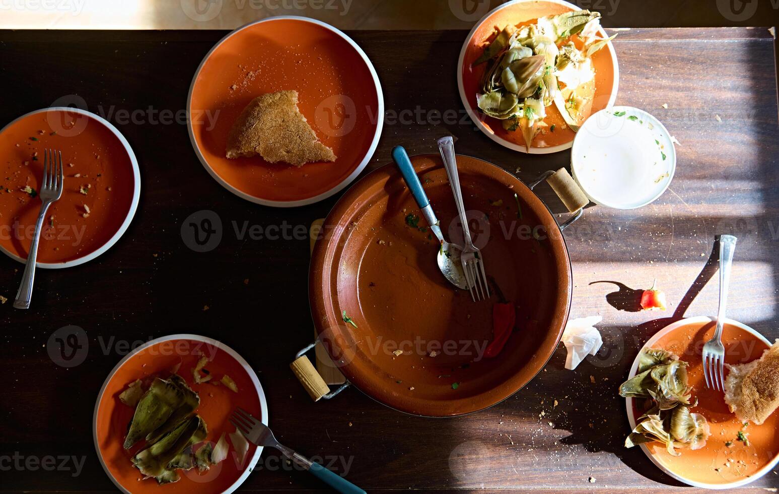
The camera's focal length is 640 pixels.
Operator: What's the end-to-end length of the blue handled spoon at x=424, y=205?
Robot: 18.6 cm.
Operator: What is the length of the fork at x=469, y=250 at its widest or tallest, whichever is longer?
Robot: 19.6 cm.
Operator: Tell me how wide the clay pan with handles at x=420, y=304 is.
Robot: 30.0 cm.
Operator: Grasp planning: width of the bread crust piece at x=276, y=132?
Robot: 9.0 cm.
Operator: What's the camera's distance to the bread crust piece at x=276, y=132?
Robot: 78.4 cm.
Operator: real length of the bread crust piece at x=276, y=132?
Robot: 12.8 cm.
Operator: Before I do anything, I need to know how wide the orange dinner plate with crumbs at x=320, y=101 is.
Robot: 23.6 cm.
